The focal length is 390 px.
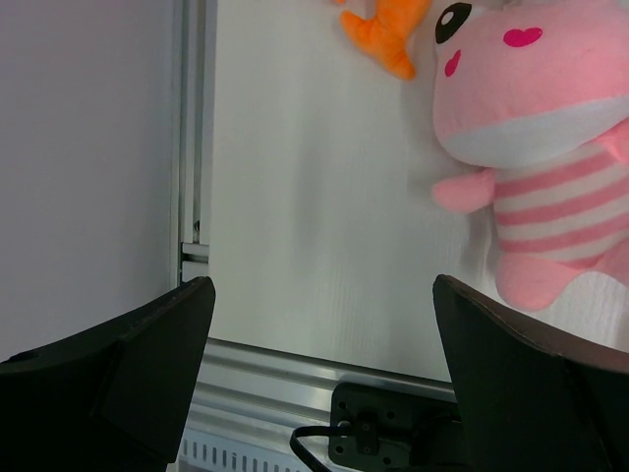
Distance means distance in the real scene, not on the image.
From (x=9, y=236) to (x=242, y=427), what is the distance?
0.817ft

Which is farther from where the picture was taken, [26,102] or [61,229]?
[61,229]

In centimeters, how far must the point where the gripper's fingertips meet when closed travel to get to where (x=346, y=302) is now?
17.7

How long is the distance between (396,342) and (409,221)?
0.099m

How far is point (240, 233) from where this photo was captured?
345mm

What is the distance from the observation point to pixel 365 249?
31.2cm

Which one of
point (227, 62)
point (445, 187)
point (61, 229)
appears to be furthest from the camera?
point (227, 62)

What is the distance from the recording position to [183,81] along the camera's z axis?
1.232ft

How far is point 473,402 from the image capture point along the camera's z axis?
0.358 ft

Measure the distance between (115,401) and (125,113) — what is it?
335 millimetres

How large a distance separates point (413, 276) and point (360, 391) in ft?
0.350

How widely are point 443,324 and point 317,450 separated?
26.1 centimetres

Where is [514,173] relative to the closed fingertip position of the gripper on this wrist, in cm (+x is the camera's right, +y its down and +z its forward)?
(11.5, -5.7, 7.7)

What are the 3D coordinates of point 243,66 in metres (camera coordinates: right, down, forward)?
(-0.066, -0.147, 0.329)

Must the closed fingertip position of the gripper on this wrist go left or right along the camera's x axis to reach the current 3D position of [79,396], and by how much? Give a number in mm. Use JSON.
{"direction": "left", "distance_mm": 45}

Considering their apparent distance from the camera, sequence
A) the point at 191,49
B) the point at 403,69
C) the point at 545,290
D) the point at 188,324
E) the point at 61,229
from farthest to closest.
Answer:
the point at 191,49
the point at 61,229
the point at 403,69
the point at 545,290
the point at 188,324

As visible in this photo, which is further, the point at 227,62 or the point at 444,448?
the point at 227,62

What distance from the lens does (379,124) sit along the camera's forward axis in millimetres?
299

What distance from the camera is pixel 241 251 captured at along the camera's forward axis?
34.6cm

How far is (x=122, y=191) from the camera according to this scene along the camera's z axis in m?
0.356

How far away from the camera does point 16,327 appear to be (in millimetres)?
279

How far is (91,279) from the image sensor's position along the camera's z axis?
33.6 centimetres

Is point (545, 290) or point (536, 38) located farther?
point (545, 290)

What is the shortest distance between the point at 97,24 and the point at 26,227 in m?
0.176

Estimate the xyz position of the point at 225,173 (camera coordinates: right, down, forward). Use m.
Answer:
(-0.084, -0.056, 0.344)

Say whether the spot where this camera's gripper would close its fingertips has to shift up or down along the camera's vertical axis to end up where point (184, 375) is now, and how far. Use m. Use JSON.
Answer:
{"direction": "down", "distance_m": 0.024}

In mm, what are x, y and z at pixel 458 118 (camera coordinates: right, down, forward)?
(81, -69, 224)
